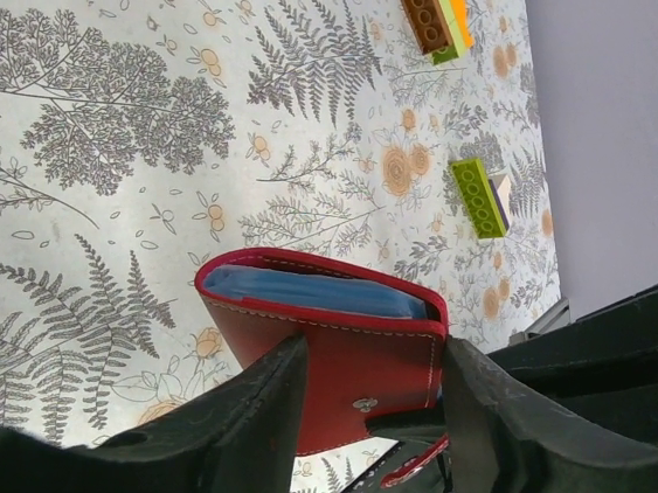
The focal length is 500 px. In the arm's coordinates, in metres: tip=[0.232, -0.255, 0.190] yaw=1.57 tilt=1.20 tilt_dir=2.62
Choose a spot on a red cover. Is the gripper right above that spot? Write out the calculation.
Red cover: at (375, 355)
Going straight down, the gripper lands at: (376, 348)
Gap right in the image ≈ 0.002 m
Gap up in the image ≈ -0.003 m
Image right, in the arm's axes = (cos(yaw), sin(yaw)) = (cos(1.57), sin(1.57)) = (0.001, 1.000)
Image up, in the arm's axes = (-sin(yaw), cos(yaw)) = (-1.000, 0.001)
Move = gap right × image right + gap up × image up = 0.002 × (0.001, 1.000) + (-0.003) × (-1.000, 0.001) = (0.003, 0.002) m
Goal = tip + move = (0.232, -0.255) + (0.003, 0.002) = (0.235, -0.253) m
Distance to move = √(0.003² + 0.002²) = 0.004 m
Lined up (within 0.02 m)? 0.004 < 0.02, so yes
